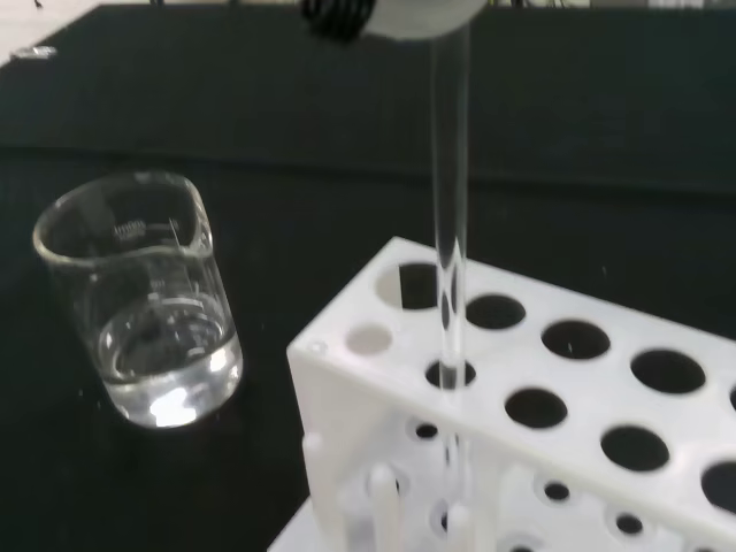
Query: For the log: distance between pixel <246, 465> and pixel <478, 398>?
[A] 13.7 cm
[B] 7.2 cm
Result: A
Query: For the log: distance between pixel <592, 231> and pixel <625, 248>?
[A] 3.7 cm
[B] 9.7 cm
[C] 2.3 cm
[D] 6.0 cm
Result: C
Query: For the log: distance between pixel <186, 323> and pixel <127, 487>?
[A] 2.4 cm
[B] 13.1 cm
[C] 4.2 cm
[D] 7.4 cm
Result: D
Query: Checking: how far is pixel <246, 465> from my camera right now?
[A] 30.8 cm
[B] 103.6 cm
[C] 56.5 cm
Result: A
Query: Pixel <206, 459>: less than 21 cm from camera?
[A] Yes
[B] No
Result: B
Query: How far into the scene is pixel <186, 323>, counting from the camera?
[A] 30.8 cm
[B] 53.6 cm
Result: A
